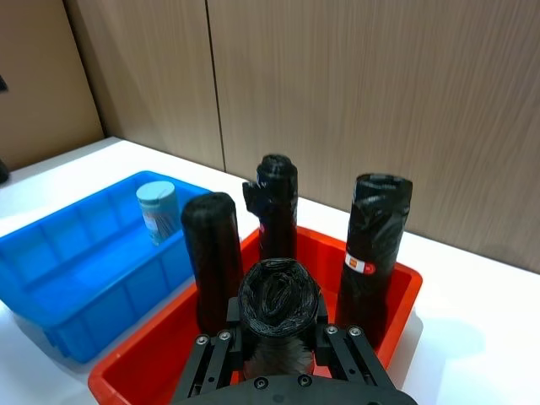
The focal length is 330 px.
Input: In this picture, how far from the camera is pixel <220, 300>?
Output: About 273 mm.
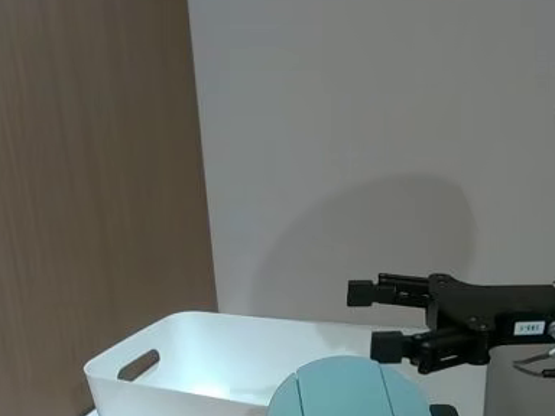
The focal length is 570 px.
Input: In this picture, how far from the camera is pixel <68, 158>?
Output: About 721 mm.
